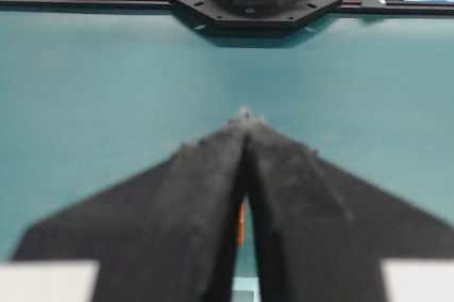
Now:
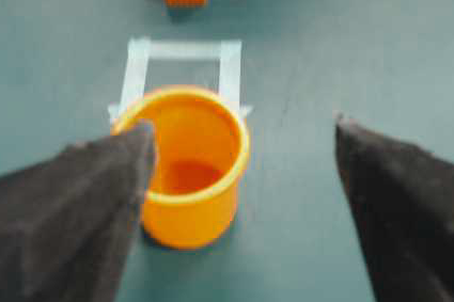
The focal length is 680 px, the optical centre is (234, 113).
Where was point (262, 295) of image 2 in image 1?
out of view
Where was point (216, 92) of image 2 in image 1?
out of view
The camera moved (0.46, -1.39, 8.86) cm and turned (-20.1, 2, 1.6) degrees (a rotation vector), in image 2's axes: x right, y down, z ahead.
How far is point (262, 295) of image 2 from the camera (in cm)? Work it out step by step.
Same point in image 1: out of view, so can't triangulate
Estimated depth ~ 29.8 cm
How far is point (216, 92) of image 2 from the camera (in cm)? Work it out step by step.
Same point in image 1: out of view, so can't triangulate
Estimated depth ~ 36.5 cm
